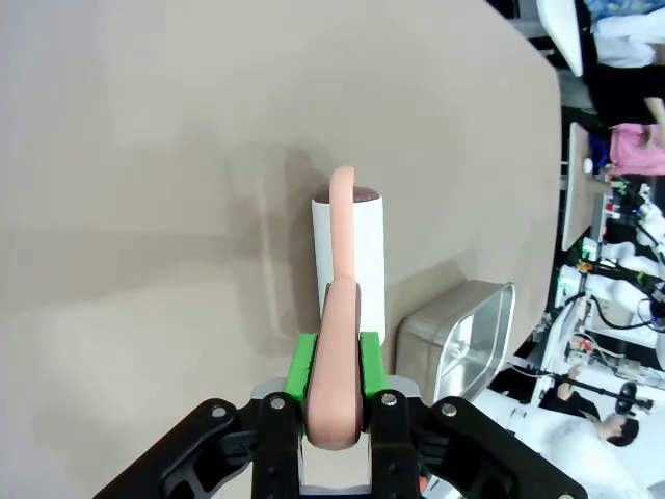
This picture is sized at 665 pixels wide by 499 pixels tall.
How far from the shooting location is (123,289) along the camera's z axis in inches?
6.43

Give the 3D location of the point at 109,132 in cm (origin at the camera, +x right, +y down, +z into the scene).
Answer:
(-10.1, -5.6, 14.5)

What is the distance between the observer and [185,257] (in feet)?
0.61

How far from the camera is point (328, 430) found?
10.5 centimetres

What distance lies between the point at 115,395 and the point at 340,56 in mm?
250

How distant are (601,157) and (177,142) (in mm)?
2277

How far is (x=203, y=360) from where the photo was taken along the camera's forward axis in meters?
0.20

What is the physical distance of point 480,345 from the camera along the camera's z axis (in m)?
0.45

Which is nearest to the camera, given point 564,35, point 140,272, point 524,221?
point 140,272

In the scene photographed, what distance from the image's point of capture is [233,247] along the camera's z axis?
20.5cm

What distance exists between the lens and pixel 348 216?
0.19 m

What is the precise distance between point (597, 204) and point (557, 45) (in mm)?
1621

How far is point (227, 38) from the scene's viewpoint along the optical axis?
0.17 meters

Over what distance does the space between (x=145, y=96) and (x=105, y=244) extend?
7.3 centimetres

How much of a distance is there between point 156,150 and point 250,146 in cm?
5.5

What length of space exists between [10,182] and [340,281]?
16.2cm

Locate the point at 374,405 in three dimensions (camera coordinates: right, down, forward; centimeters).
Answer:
(1.3, 4.4, 10.4)

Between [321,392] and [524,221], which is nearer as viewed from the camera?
[321,392]

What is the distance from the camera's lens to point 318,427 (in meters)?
0.10

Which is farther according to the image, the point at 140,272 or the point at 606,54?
the point at 606,54

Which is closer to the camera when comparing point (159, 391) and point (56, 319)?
point (56, 319)

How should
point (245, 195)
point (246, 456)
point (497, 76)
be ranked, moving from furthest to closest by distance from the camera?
point (497, 76) → point (245, 195) → point (246, 456)

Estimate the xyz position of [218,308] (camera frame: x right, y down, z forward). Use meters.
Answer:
(-0.064, 0.030, 0.205)
